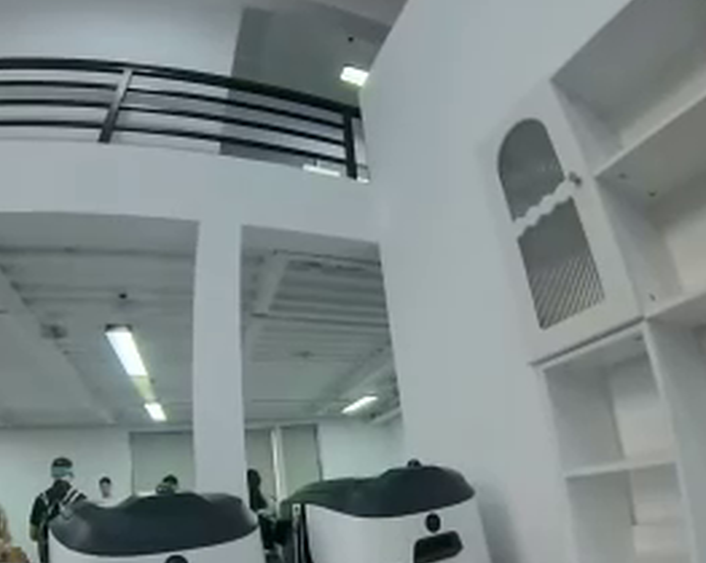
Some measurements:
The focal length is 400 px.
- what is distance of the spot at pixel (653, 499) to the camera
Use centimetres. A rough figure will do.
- 69 cm.
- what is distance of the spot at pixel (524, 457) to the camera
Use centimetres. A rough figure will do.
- 112 cm.
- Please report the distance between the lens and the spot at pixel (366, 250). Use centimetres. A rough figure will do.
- 245 cm.
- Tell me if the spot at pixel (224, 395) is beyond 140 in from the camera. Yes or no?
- No.
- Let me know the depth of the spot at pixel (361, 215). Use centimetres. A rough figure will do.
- 246 cm.
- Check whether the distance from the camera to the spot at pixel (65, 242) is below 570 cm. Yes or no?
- Yes.
